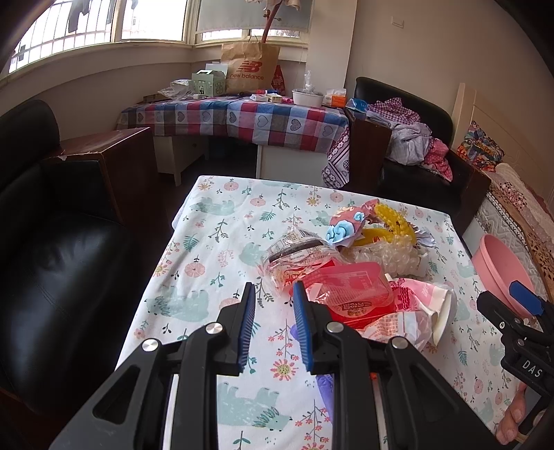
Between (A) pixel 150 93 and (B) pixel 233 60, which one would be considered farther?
(A) pixel 150 93

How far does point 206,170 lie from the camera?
1.381 meters

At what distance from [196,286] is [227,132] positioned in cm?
93.8

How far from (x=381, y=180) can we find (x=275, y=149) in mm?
531

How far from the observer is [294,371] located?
6.21 inches

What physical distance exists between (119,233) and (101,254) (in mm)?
78

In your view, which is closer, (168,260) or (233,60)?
(168,260)

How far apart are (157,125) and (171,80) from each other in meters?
0.646

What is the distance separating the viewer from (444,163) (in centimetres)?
92.9

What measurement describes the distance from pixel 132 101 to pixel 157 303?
4.732 feet

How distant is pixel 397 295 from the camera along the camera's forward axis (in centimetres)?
16.8

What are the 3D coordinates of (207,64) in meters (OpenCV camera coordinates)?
(-0.439, -1.104, 0.991)

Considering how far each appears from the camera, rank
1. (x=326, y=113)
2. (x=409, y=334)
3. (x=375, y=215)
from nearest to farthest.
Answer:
(x=409, y=334) → (x=375, y=215) → (x=326, y=113)

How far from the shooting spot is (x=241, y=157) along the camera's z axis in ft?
5.140

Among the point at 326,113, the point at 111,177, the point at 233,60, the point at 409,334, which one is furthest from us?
the point at 233,60

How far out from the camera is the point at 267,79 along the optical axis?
1065mm

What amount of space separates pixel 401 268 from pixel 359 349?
17.7 cm

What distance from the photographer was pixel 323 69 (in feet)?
3.564

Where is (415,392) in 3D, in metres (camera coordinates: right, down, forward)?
(0.042, 0.047, 0.040)

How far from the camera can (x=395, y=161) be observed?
0.911m

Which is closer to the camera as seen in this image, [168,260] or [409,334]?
[409,334]

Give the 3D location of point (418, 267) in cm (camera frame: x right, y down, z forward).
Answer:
(19.3, 4.4, 24.0)

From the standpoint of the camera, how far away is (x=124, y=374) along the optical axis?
4.7cm
